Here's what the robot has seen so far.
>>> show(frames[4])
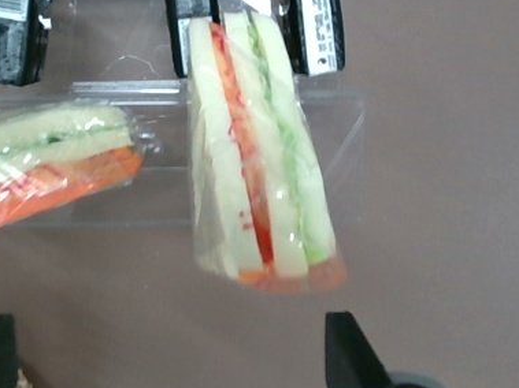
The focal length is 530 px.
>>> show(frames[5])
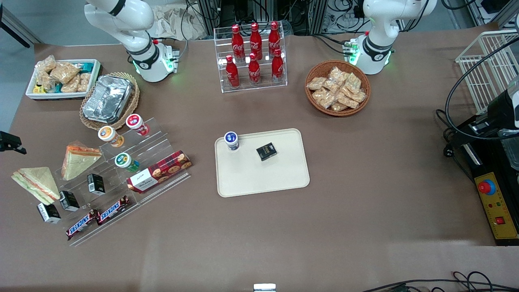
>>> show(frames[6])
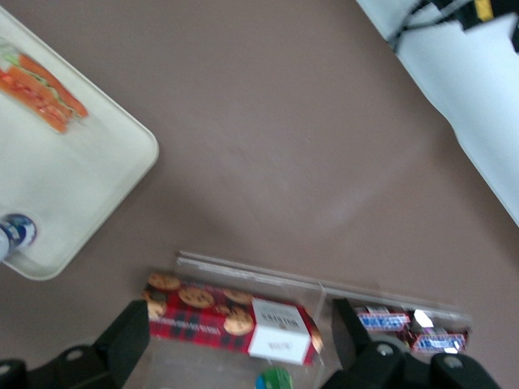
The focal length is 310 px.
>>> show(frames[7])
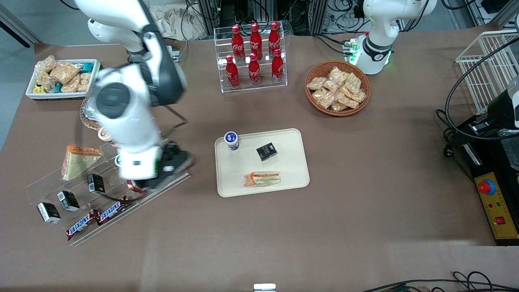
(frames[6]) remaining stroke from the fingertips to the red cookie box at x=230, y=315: 22.7 centimetres
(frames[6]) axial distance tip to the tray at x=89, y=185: 29.1 centimetres
